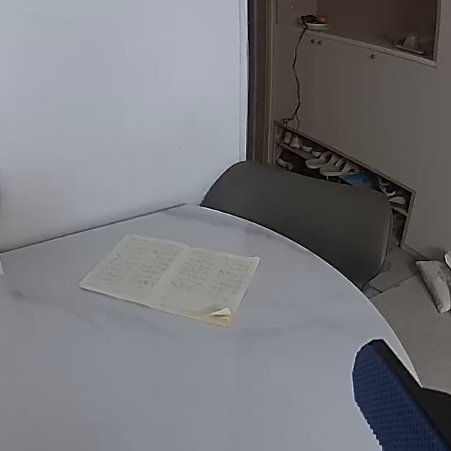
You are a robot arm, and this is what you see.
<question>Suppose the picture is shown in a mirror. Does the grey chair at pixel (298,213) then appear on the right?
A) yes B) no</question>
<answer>B)</answer>
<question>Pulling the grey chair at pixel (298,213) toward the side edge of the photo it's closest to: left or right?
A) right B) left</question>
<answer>A)</answer>
